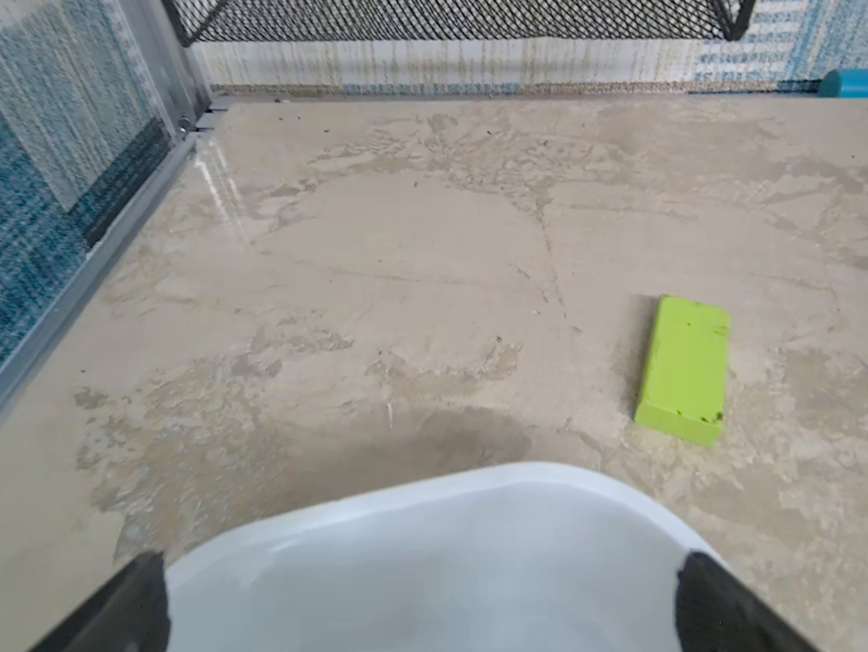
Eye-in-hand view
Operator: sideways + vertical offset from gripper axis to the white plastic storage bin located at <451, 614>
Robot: 0.009 metres right and 0.075 metres down
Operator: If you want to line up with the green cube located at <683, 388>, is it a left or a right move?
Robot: right
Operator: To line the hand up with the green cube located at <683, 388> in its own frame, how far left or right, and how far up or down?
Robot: 0.102 metres right and 0.040 metres down
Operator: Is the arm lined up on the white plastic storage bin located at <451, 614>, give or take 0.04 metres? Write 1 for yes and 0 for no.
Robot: 0
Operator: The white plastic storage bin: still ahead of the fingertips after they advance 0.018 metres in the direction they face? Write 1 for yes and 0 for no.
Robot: 1
